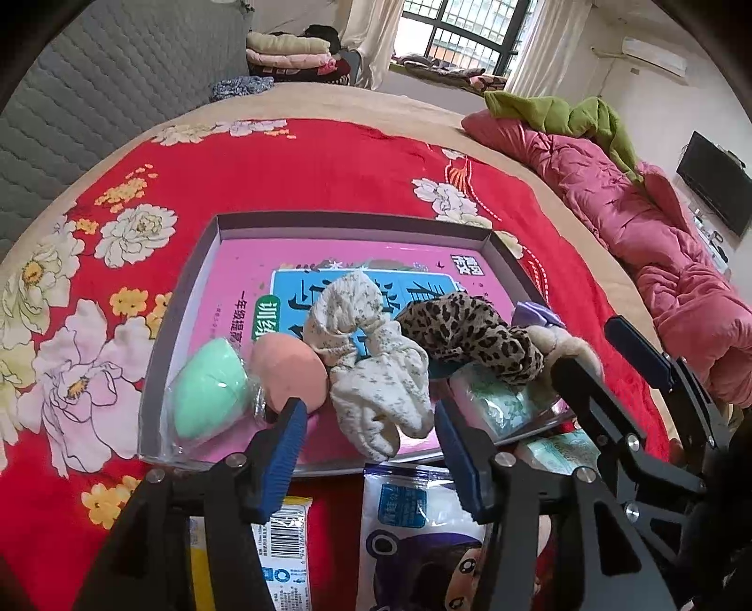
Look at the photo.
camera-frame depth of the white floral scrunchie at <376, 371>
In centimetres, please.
~13.0 cm.
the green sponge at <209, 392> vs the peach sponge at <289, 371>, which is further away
The peach sponge.
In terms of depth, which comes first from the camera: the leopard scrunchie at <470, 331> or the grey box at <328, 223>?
The leopard scrunchie.
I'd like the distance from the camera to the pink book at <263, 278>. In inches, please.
~9.0 in.
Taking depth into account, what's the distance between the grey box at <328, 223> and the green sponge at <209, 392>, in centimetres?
~20.3 cm.
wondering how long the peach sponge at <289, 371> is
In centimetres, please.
~5.0 cm.
